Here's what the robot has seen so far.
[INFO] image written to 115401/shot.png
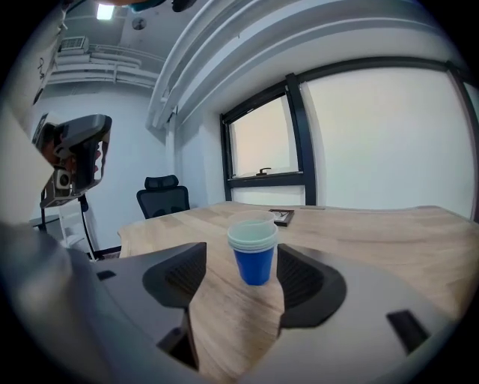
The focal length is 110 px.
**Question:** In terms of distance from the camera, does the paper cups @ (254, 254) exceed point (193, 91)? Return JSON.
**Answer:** {"result": false}

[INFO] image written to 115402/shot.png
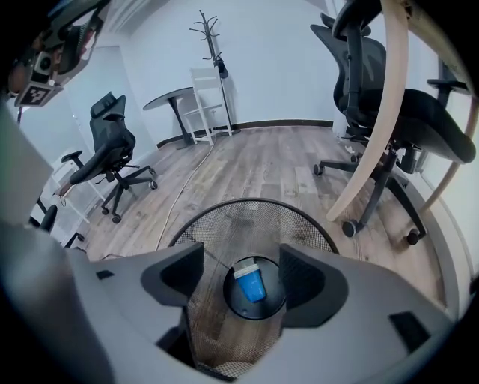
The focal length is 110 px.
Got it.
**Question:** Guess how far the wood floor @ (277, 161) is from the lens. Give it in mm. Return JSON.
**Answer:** {"result_mm": 759}

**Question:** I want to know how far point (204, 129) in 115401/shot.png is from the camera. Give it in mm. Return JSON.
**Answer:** {"result_mm": 1161}

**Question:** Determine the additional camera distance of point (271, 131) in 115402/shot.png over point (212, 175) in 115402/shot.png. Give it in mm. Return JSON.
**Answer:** {"result_mm": 553}

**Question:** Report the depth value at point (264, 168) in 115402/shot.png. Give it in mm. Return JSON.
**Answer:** {"result_mm": 714}

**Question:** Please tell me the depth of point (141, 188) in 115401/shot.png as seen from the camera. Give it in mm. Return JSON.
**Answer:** {"result_mm": 1489}

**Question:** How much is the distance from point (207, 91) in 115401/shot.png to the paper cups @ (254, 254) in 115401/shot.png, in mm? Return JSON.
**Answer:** {"result_mm": 1576}

